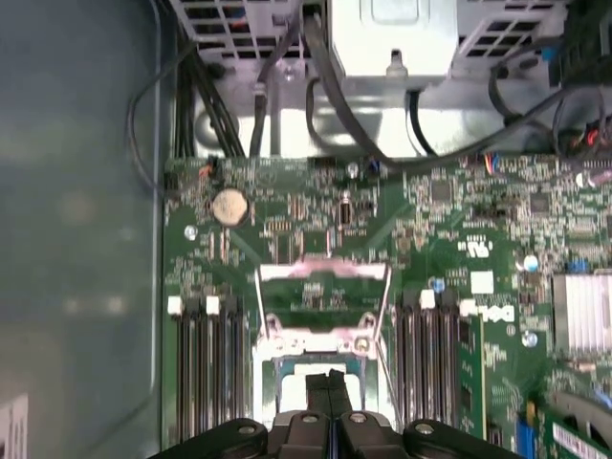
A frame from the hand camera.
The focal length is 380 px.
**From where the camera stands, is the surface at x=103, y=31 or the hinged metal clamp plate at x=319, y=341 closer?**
the surface at x=103, y=31

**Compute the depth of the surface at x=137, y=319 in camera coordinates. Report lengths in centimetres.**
19.3 centimetres

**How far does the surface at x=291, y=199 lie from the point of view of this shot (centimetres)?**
22.2 centimetres

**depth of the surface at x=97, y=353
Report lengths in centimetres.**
15.5 centimetres

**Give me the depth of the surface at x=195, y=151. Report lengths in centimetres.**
24.2 centimetres

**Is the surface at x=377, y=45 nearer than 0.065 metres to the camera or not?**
nope

